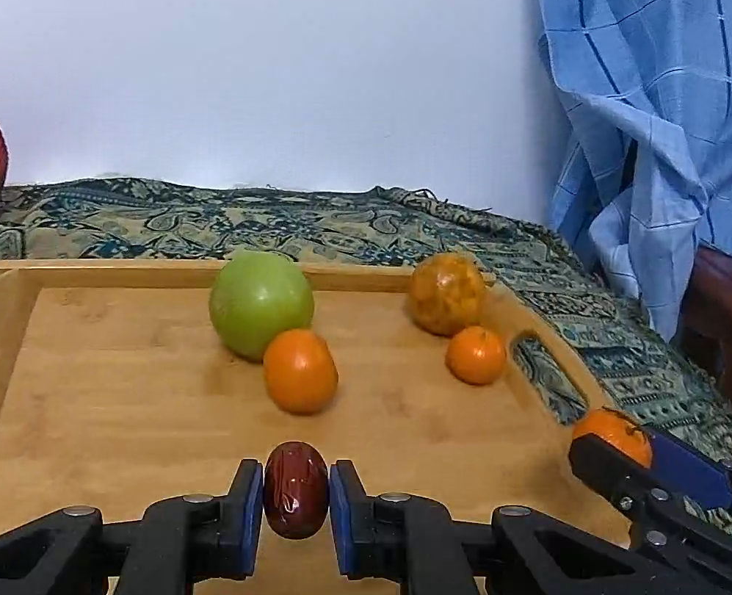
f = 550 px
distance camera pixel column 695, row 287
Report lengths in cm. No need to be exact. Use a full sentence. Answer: Pixel column 695, row 287 lies at roughly 66 cm from the camera.
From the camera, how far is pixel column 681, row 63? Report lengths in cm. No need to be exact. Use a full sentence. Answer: The camera is separated from pixel column 681, row 63 by 60 cm.
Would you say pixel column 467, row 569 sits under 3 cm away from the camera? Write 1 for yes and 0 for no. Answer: 0
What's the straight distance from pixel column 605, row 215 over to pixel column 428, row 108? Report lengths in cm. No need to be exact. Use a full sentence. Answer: Between pixel column 605, row 215 and pixel column 428, row 108, the distance is 29 cm.
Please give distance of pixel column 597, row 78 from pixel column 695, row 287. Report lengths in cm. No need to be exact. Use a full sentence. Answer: A string stretched from pixel column 597, row 78 to pixel column 695, row 287 would measure 31 cm.
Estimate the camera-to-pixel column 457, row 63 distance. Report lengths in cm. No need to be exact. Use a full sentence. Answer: From the viewpoint of this photo, pixel column 457, row 63 is 71 cm away.
